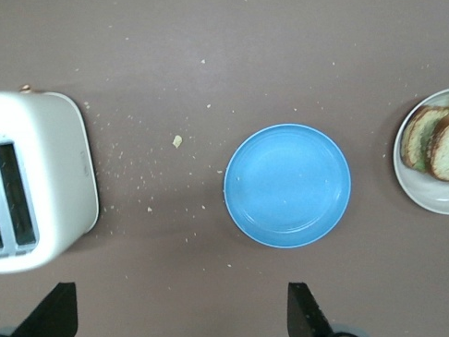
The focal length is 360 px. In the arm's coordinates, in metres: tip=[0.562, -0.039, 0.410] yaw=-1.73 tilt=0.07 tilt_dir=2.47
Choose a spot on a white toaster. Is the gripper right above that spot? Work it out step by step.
White toaster: at (13, 152)
Where the gripper would land: (209, 154)
Error right in the image ≈ -0.242 m
Error up in the image ≈ 0.028 m
Image right, in the arm's axes = (cos(yaw), sin(yaw)) = (cos(-1.73), sin(-1.73)) = (-0.159, -0.987)
Image up, in the arm's axes = (-sin(yaw), cos(yaw)) = (0.987, -0.159)
Move = error right × image right + error up × image up = -0.242 × (-0.159, -0.987) + 0.028 × (0.987, -0.159) = (0.066, 0.234) m
New position = tip + move = (0.562, -0.039) + (0.066, 0.234) = (0.628, 0.195) m
Distance to move = √(0.066² + 0.234²) = 0.243 m
Lined up (within 0.02 m)? 0.243 ≥ 0.02, so no
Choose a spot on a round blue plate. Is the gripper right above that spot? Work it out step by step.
Round blue plate: at (288, 178)
Where the gripper would land: (209, 154)
Error right in the image ≈ 0.128 m
Error up in the image ≈ -0.042 m
Image right, in the arm's axes = (cos(yaw), sin(yaw)) = (cos(-1.73), sin(-1.73)) = (-0.159, -0.987)
Image up, in the arm's axes = (-sin(yaw), cos(yaw)) = (0.987, -0.159)
Move = error right × image right + error up × image up = 0.128 × (-0.159, -0.987) + (-0.042) × (0.987, -0.159) = (-0.062, -0.120) m
New position = tip + move = (0.562, -0.039) + (-0.062, -0.120) = (0.500, -0.159) m
Distance to move = √((-0.062)² + (-0.120)²) = 0.135 m
Lined up (within 0.02 m)? 0.135 ≥ 0.02, so no
